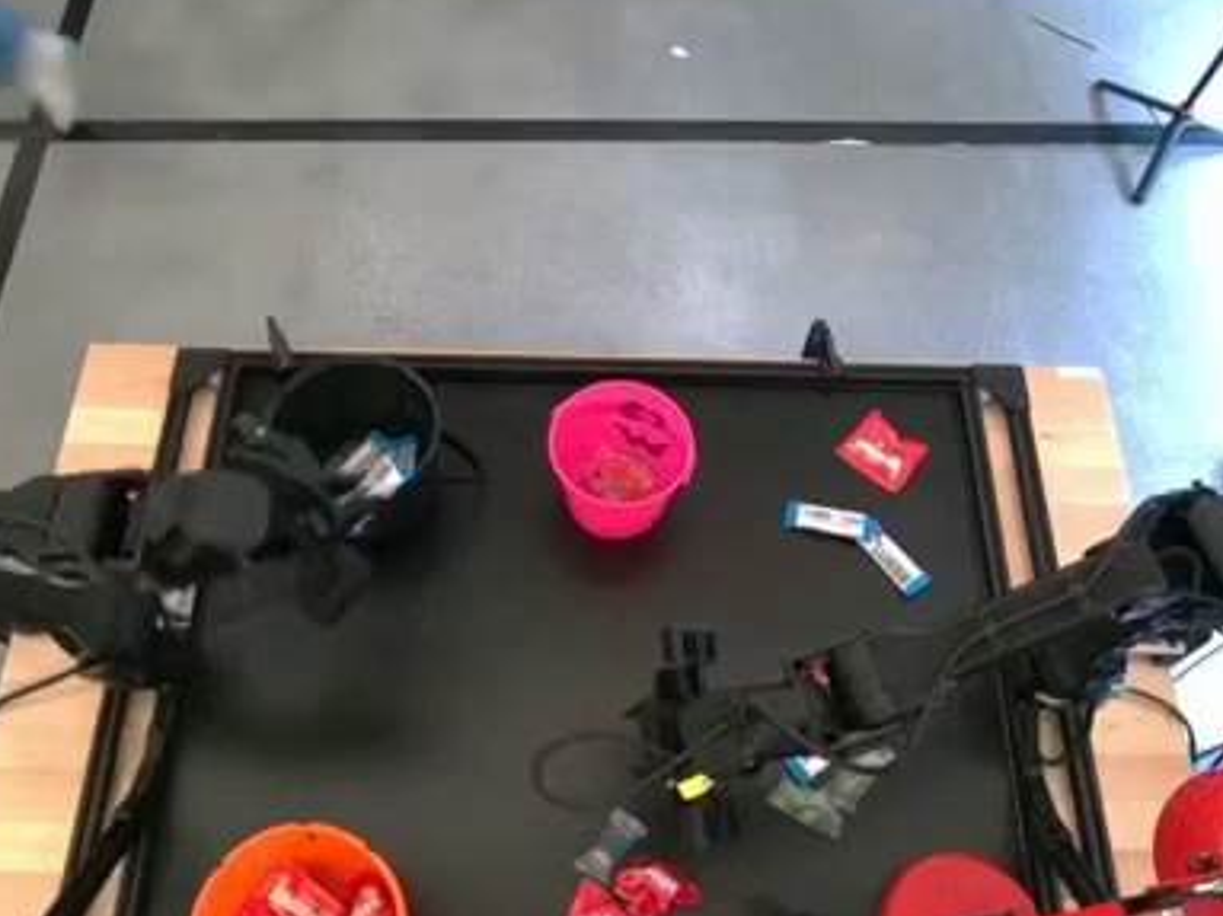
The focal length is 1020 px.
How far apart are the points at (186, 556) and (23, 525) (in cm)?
11.7
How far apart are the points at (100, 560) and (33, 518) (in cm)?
5.8
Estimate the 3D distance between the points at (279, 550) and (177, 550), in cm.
11.3
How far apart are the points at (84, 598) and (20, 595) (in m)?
0.052
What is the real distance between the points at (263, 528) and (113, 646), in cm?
23.3
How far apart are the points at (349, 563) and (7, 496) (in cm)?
24.6
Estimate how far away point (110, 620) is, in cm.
91.0
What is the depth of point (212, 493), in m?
0.704
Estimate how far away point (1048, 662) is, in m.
0.922
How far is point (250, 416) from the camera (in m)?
0.850
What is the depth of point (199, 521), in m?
0.693
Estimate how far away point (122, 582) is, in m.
0.774
